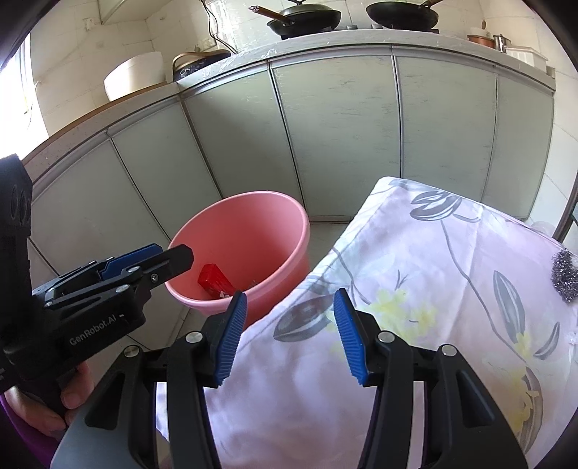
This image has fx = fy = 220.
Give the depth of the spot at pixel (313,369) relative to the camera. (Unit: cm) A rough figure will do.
I'd say 16 cm.
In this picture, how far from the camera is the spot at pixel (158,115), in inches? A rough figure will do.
It's roughly 23 in from the lens.
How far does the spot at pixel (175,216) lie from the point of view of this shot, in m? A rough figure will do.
The spot at pixel (175,216) sits about 0.72 m away.
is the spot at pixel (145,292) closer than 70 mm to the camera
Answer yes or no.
no
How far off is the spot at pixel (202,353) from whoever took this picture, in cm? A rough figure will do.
Estimated at 7 cm.
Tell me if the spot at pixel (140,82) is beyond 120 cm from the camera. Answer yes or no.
no
